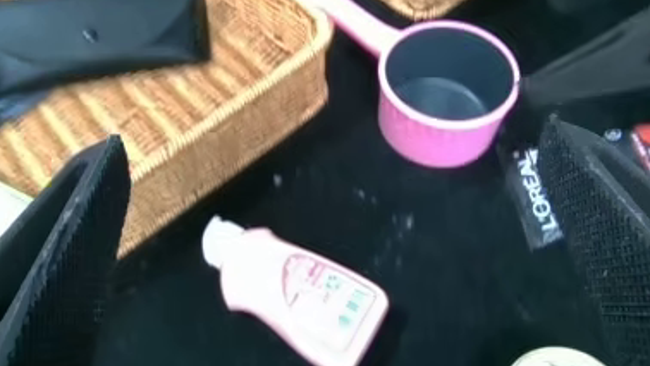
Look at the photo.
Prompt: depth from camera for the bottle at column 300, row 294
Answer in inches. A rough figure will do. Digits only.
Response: 12

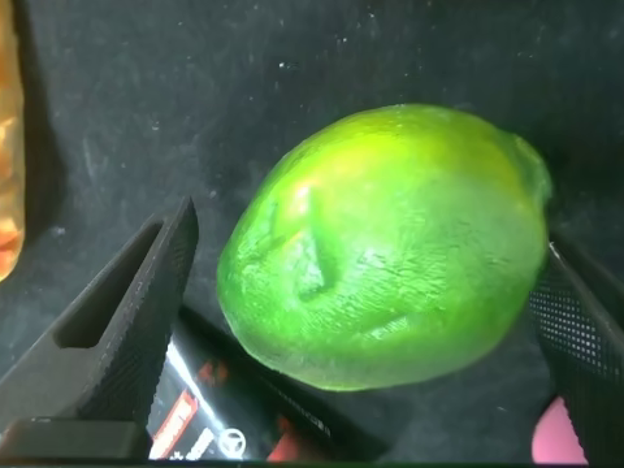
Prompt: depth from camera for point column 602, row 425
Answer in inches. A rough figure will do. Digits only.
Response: 3

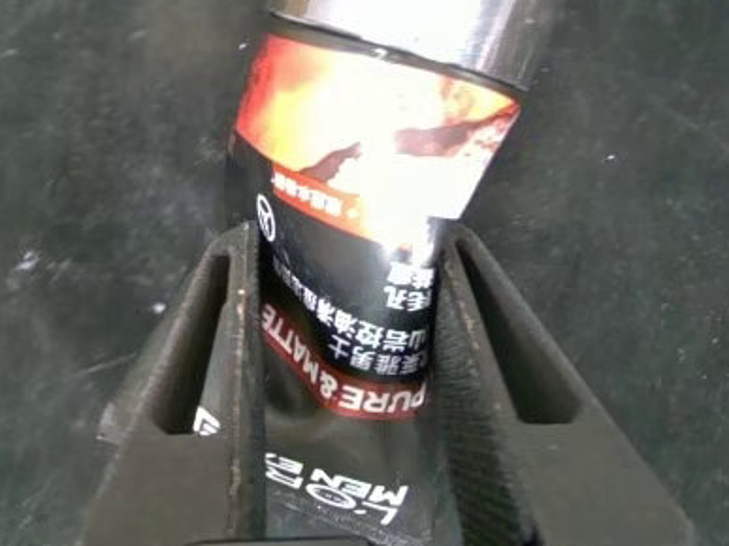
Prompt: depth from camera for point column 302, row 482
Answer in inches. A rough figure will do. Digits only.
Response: 5

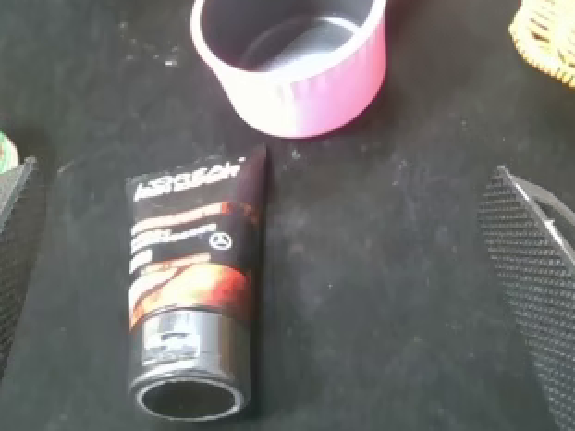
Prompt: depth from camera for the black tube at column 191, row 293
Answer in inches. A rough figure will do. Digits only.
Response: 9

